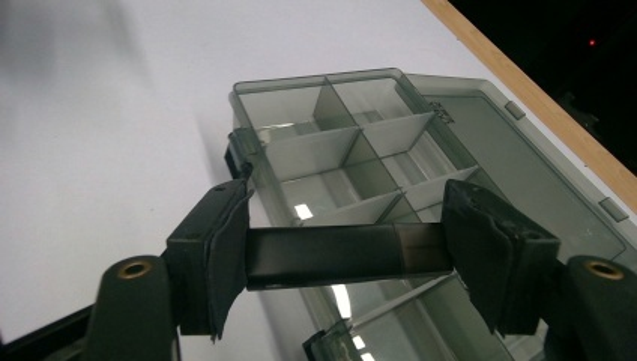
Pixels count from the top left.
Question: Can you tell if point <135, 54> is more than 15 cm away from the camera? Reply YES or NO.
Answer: YES

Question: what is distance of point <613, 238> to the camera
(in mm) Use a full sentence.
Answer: Point <613, 238> has a depth from the camera of 256 mm.

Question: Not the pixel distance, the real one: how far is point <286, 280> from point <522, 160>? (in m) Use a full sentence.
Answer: In the real scene, point <286, 280> and point <522, 160> are separated by 0.283 m, point to point.

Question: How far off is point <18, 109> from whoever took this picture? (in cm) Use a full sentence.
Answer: The distance between the lens and point <18, 109> is 19.7 cm.

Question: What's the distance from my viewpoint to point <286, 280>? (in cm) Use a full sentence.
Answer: From the lens, point <286, 280> is about 8.0 cm away.

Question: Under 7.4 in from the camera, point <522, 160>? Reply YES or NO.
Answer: NO

